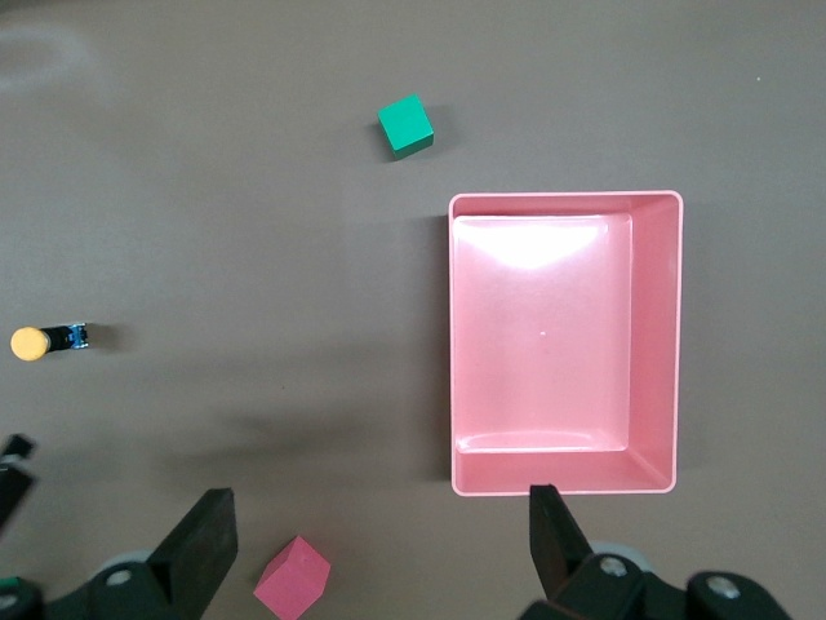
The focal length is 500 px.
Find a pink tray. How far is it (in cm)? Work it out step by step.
Location: (565, 278)
Endpoints: (452, 344), (678, 342)
Apparent size = √((678 - 452)² + (344 - 342)²) = 226 px
Physical size ≈ 25.1 cm
Depth = focal length · physical size / apparent size = 500 · 25.1 / 226 = 55.5 cm
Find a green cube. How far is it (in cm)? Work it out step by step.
Location: (405, 123)
Endpoints: (396, 102), (417, 150)
Apparent size = √((417 - 396)² + (150 - 102)²) = 52 px
Physical size ≈ 5.6 cm
Depth = focal length · physical size / apparent size = 500 · 5.6 / 52 = 53.8 cm
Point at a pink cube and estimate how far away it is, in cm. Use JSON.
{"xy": [293, 580], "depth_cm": 58.7}
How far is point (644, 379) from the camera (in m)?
0.585
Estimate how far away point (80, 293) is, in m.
0.623
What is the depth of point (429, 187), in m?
0.606
